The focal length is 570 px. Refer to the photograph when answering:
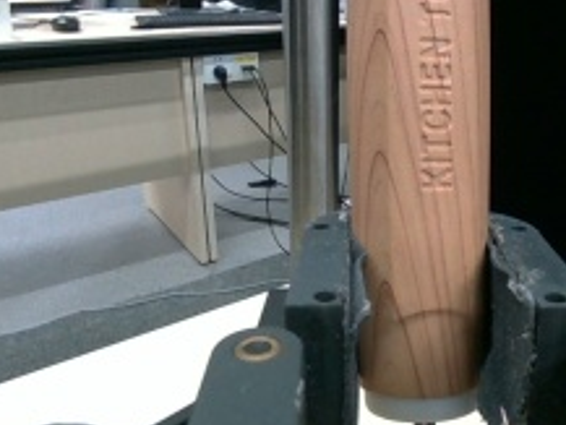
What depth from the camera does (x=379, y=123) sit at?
9.1 centimetres

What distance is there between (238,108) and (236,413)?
178.6 cm

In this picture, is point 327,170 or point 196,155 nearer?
point 327,170

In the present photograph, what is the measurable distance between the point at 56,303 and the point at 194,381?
1504mm

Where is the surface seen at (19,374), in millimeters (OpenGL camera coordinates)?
(-667, -417, -1565)

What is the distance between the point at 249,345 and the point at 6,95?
1.65 metres

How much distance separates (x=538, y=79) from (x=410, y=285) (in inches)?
51.38

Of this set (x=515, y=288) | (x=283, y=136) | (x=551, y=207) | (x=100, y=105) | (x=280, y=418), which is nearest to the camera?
(x=280, y=418)

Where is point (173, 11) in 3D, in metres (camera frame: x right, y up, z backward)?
(-0.350, 0.658, -1.937)

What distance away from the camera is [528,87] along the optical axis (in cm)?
125.4

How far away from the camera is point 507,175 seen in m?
1.36

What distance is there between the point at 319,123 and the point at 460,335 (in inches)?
4.52

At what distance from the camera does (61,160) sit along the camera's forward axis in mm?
1661

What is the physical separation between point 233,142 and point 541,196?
97.8cm

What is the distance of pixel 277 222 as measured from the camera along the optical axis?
2314 mm

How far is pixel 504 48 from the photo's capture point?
1.29m

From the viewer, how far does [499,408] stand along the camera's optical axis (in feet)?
0.29

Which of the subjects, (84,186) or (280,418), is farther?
(84,186)

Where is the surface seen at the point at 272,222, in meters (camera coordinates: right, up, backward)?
(-0.034, -0.042, -2.310)

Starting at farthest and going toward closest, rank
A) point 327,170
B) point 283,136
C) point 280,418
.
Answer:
point 283,136
point 327,170
point 280,418

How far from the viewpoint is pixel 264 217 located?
2.33 meters

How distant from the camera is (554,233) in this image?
127.0 centimetres

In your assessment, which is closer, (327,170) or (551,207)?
(327,170)
